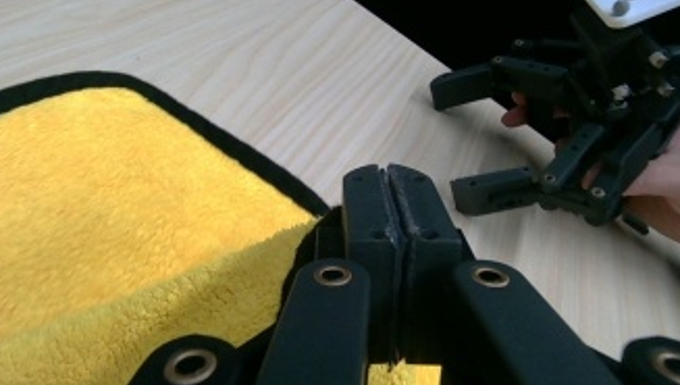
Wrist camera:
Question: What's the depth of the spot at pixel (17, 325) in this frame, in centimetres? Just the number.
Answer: 12.7

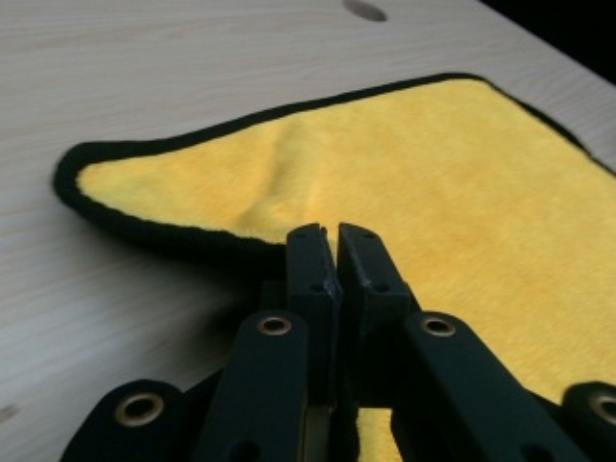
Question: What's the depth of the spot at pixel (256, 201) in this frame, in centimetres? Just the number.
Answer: 20.4

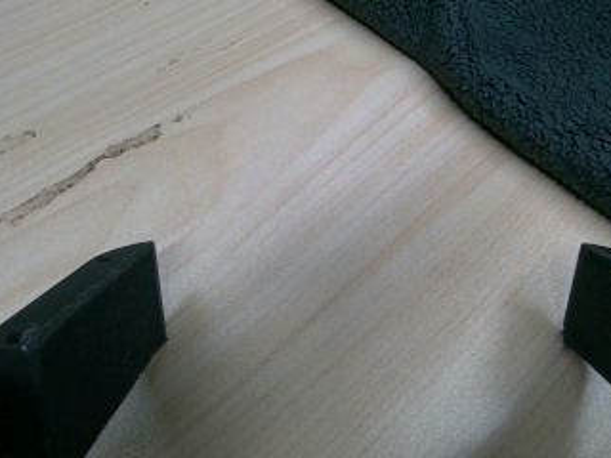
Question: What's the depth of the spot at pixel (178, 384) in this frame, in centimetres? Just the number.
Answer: 9.3

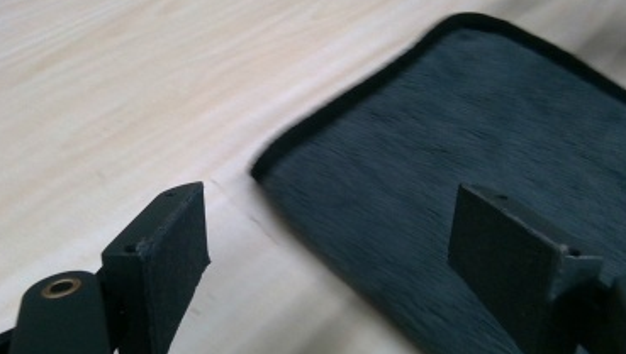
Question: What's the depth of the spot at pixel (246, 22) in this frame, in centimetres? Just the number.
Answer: 23.5

